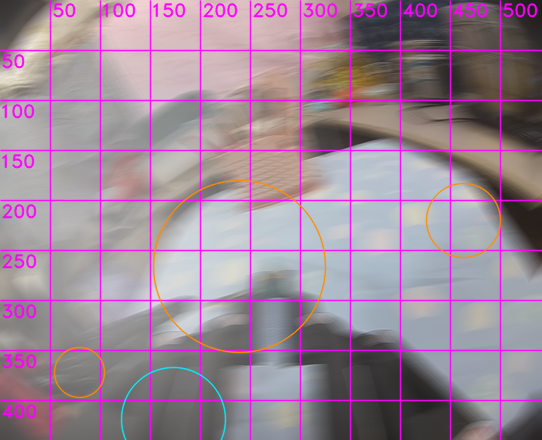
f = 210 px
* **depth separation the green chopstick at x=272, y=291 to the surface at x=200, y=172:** 625 millimetres
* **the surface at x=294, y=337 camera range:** 70 millimetres
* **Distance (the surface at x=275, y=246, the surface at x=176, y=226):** 605 millimetres
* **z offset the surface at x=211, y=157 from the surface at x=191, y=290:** 421 millimetres
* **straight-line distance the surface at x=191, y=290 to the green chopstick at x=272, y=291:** 293 millimetres
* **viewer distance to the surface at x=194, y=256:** 437 millimetres
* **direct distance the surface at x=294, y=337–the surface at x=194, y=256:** 409 millimetres
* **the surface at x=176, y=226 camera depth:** 808 millimetres
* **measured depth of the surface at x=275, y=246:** 356 millimetres
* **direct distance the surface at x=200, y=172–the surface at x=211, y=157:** 86 millimetres
